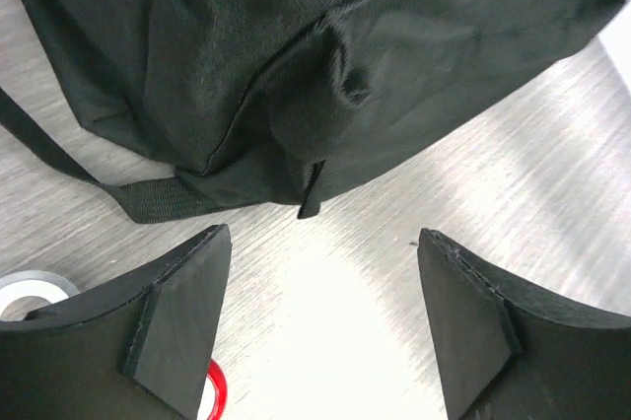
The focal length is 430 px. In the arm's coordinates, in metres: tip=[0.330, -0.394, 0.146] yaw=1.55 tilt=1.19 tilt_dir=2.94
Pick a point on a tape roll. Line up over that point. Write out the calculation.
Tape roll: pixel (24, 284)
Going straight down, the gripper lands at: (236, 267)
Gap right in the picture ≈ -0.107 m
Gap up in the picture ≈ -0.013 m
Picture right, in the arm's axes = (cos(yaw), sin(yaw)) = (cos(1.55), sin(1.55)) = (0.021, 1.000)
Picture up, in the arm's axes = (-sin(yaw), cos(yaw)) = (-1.000, 0.021)
Move = gap right · picture right + gap up · picture up = -0.107 · (0.021, 1.000) + (-0.013) · (-1.000, 0.021) = (0.011, -0.107) m
Goal = tip + move = (0.330, -0.394) + (0.011, -0.107) = (0.341, -0.501) m
Distance to move = √(0.011² + (-0.107)²) = 0.108 m
Lined up before moving (within 0.02 m)? 0.108 ≥ 0.02, so no
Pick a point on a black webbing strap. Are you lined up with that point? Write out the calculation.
Black webbing strap: pixel (154, 200)
Going straight down, the gripper lands at: (236, 267)
Gap right in the picture ≈ -0.052 m
Gap up in the picture ≈ 0.035 m
Picture right, in the arm's axes = (cos(yaw), sin(yaw)) = (cos(1.55), sin(1.55)) = (0.021, 1.000)
Picture up, in the arm's axes = (-sin(yaw), cos(yaw)) = (-1.000, 0.021)
Move = gap right · picture right + gap up · picture up = -0.052 · (0.021, 1.000) + 0.035 · (-1.000, 0.021) = (-0.036, -0.051) m
Goal = tip + move = (0.330, -0.394) + (-0.036, -0.051) = (0.294, -0.445) m
Distance to move = √((-0.036)² + (-0.051)²) = 0.062 m
Lined up (within 0.02 m)? 0.062 ≥ 0.02, so no
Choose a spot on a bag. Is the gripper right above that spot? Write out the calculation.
Bag: pixel (279, 65)
Going straight down, the gripper lands at: (236, 267)
Gap right in the picture ≈ -0.028 m, after correcting for the viewing angle (in raw pixels, the point is right of the landing spot)
Gap up in the picture ≈ 0.042 m
Picture right, in the arm's axes = (cos(yaw), sin(yaw)) = (cos(1.55), sin(1.55)) = (0.021, 1.000)
Picture up, in the arm's axes = (-sin(yaw), cos(yaw)) = (-1.000, 0.021)
Move = gap right · picture right + gap up · picture up = -0.028 · (0.021, 1.000) + 0.042 · (-1.000, 0.021) = (-0.043, -0.027) m
Goal = tip + move = (0.330, -0.394) + (-0.043, -0.027) = (0.287, -0.421) m
Distance to move = √((-0.043)² + (-0.027)²) = 0.051 m
Lined up (within 0.02 m)? 0.051 ≥ 0.02, so no
